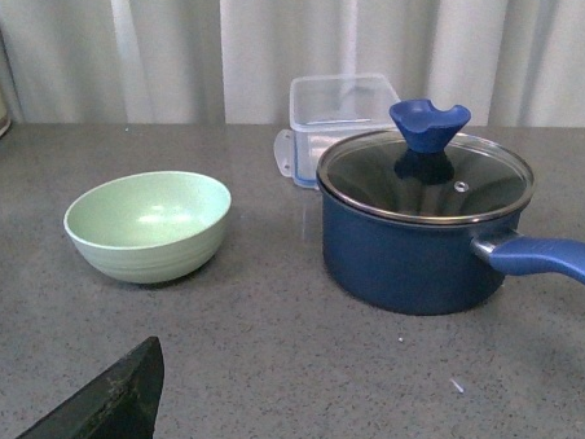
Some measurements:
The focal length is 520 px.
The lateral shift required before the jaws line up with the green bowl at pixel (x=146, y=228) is 7 in to the left.
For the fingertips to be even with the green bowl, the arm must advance 14 in.
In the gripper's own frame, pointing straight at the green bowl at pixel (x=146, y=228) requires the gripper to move down.
